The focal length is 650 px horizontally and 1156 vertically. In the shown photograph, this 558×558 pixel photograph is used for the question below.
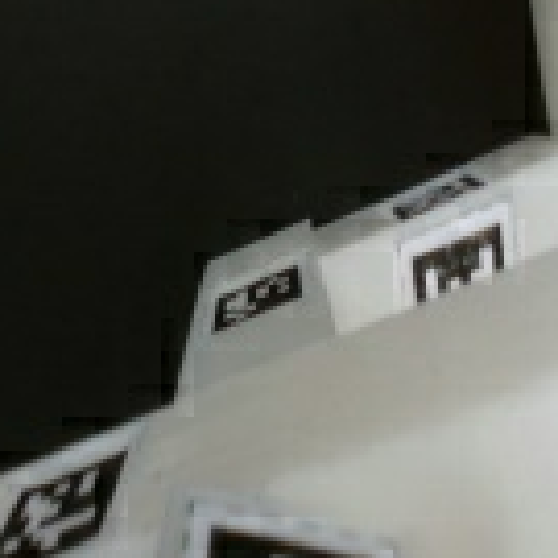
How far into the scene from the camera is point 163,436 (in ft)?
0.332

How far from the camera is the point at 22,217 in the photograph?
179mm

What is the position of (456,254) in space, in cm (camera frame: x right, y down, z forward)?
(4.3, -0.3, 16.3)

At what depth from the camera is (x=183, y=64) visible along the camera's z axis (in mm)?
176

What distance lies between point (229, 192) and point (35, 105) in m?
0.054

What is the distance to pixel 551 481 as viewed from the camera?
8.8 centimetres

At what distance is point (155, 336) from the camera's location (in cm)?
18.5

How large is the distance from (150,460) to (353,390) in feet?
0.101

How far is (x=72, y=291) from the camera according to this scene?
0.598 ft

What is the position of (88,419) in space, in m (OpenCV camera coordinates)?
(-0.056, 0.023, 0.187)

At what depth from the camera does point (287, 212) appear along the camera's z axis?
0.181 m

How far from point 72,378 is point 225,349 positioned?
72 millimetres

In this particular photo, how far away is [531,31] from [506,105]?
1.2cm

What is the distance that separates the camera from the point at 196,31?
6.88 inches

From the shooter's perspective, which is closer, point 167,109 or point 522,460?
point 522,460

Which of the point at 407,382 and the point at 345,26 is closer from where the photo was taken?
the point at 407,382

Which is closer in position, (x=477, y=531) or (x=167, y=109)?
(x=477, y=531)

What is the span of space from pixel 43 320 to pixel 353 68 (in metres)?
0.095

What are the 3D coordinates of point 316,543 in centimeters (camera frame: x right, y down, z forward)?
(0.4, 1.7, 7.6)

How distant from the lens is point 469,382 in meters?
0.091

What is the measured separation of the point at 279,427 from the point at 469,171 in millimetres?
99
